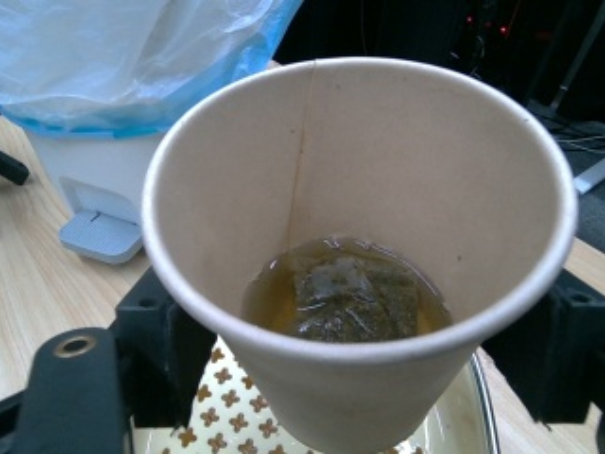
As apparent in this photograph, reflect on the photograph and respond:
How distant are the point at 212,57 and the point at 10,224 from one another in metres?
0.28

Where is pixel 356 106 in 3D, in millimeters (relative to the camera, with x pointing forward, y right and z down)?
(93, 12, -27)

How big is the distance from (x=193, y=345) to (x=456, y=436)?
0.442ft

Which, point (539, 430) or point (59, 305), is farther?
point (59, 305)

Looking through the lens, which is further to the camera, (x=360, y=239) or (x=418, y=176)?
(x=360, y=239)

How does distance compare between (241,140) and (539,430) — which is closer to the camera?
(241,140)

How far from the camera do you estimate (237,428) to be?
0.17 metres

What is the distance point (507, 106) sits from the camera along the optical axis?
0.237ft

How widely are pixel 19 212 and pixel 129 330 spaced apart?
412 mm

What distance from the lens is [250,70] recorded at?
0.26 meters

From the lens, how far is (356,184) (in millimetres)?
109

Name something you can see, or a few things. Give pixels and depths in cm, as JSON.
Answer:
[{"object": "paper cup", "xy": [360, 235], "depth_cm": 12.7}]

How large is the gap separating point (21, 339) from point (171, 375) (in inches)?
12.03

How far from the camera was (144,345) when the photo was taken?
0.07 meters

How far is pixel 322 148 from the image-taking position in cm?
10.0

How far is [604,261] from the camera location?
0.39 metres

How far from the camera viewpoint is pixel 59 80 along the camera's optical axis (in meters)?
0.24

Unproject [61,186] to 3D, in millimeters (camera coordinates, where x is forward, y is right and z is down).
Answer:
(339, -198, -33)
